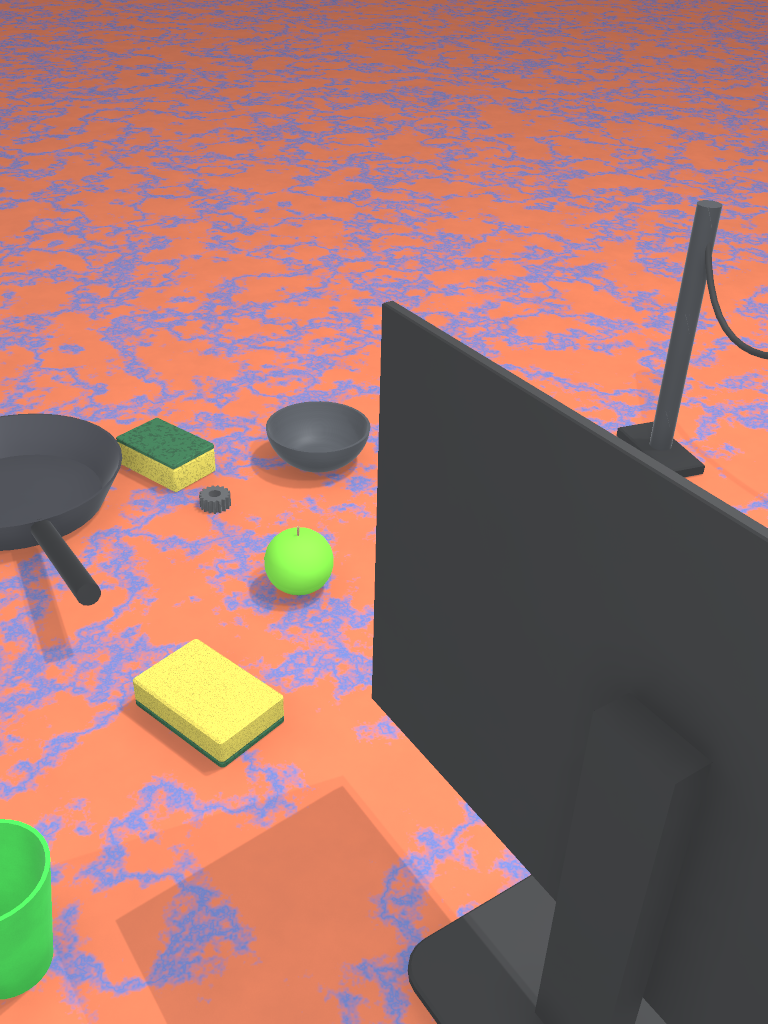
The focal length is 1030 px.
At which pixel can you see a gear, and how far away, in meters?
(215, 499), 1.140 meters

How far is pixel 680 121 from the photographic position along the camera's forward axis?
2.704m

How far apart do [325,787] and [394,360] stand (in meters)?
0.376

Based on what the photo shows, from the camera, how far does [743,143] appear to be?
8.316 ft

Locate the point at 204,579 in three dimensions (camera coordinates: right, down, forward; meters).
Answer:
(-0.182, 0.068, 1.047)

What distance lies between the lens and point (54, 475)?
3.917 feet

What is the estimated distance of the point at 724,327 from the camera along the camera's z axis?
110.8cm

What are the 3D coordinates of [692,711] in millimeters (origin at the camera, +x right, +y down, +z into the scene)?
(147, 95, 493)

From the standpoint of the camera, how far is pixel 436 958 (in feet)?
2.283

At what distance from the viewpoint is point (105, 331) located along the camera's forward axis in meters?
1.533

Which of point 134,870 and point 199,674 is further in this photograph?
point 199,674

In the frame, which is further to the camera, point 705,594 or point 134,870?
point 134,870

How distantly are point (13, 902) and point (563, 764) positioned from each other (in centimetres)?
39.3

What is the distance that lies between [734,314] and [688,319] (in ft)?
1.784

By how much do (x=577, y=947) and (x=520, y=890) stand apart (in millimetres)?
147

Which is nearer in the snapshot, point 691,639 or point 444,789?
point 691,639

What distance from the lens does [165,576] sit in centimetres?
104.9

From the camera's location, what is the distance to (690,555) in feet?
1.519
